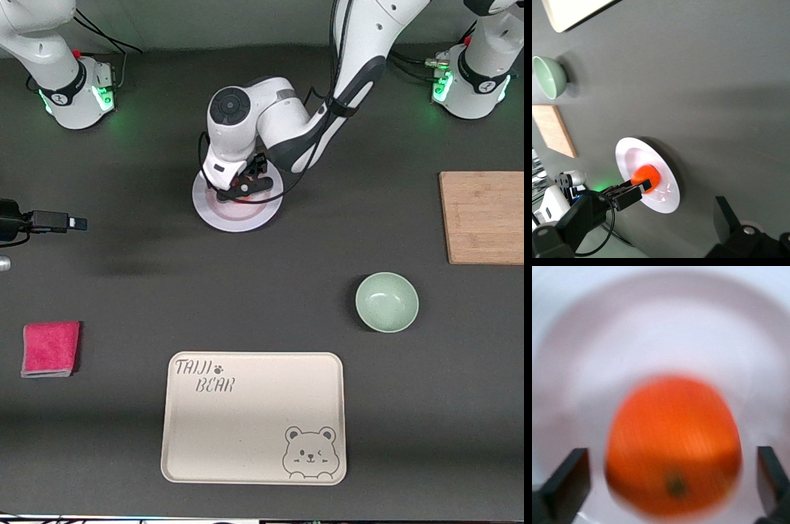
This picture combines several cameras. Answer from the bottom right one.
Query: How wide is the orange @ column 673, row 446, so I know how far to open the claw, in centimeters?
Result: 6.1
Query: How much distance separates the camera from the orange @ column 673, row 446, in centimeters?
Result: 13.6
